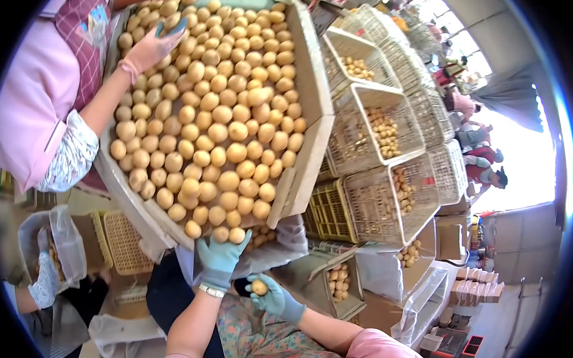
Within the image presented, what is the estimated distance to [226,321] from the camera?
0.420 meters

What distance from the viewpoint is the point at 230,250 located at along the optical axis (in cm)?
44.9

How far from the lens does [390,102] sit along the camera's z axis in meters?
1.002

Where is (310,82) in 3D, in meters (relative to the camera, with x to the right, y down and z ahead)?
(0.069, -0.267, 0.476)

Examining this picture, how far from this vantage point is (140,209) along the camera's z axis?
0.309 metres

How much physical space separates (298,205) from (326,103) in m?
0.276

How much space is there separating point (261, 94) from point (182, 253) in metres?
0.504

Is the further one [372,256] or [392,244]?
[372,256]

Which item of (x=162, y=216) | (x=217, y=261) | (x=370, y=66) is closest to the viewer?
(x=162, y=216)

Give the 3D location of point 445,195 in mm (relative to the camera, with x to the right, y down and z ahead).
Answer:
(929, 87, 818)

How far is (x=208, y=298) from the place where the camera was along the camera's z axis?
35.5cm

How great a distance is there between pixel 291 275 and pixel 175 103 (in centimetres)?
92.4

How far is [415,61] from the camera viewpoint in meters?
0.826

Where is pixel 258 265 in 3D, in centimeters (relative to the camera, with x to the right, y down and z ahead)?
(-9.6, 30.0, 60.8)

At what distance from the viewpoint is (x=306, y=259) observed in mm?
857

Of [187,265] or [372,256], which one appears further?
[372,256]

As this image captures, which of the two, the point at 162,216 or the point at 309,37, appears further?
the point at 309,37

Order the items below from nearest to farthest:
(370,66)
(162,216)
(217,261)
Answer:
(162,216) → (217,261) → (370,66)

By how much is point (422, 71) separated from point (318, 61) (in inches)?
37.33

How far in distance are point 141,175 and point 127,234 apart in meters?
0.708

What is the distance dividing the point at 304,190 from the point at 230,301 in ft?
1.571

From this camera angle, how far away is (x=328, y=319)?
381 mm

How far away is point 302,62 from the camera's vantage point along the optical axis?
0.479 m
